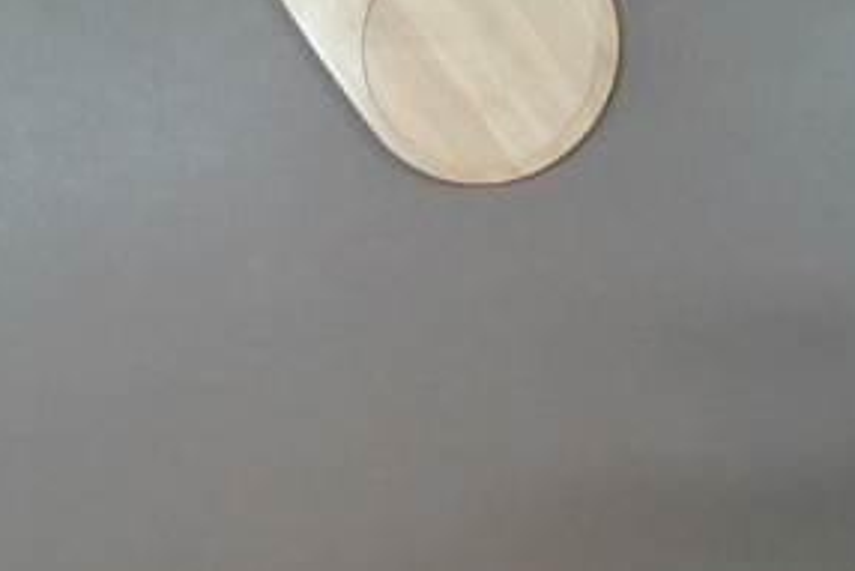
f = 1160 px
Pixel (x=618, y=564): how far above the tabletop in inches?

0.0

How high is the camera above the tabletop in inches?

24.4

